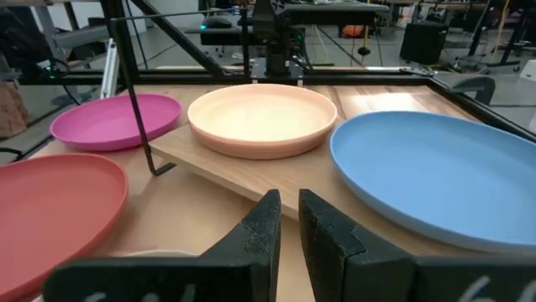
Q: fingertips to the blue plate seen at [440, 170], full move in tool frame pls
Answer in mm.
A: right by 171, down by 62, forward by 162
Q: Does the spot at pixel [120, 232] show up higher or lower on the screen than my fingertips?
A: Lower
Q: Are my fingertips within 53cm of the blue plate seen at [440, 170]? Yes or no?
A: Yes
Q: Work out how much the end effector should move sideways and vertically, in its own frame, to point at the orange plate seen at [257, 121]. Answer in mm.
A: left by 23, down by 37
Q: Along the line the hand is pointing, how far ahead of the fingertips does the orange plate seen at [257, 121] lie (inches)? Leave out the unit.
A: 10.8
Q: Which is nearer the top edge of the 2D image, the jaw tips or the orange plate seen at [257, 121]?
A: The orange plate seen at [257, 121]
